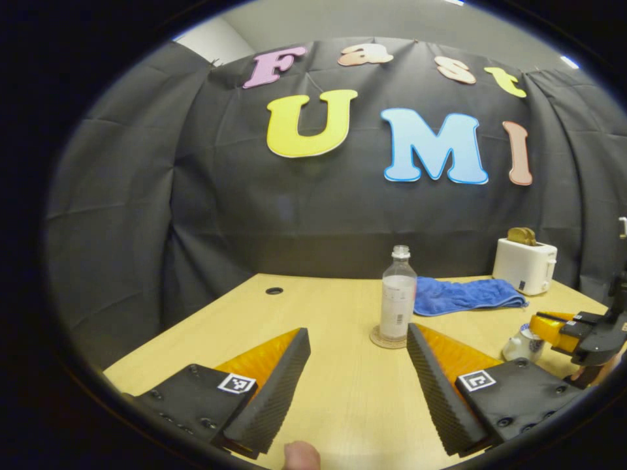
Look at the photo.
[INFO] camera depth of the round coaster at (380, 341): 35 cm
[INFO] farther from viewpoint the folded blue towel at (466, 296) vs the point at (341, 187): the point at (341, 187)
[INFO] the white toaster at (524, 264) distance from lens: 38 cm
[INFO] the white toaster at (524, 264) → the round coaster at (380, 341) length: 52 cm
[INFO] the point at (418, 223) depth from viewpoint: 62 cm
